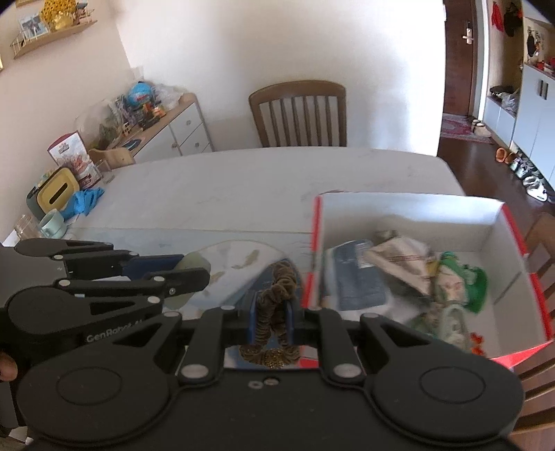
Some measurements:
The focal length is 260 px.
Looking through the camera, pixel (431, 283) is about 0.28 metres away.
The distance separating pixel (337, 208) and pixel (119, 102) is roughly 1.29 metres.
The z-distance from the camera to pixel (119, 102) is 1.03 metres.
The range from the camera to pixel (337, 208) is 0.33 metres.
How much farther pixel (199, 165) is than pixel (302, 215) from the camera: 0.21 metres.
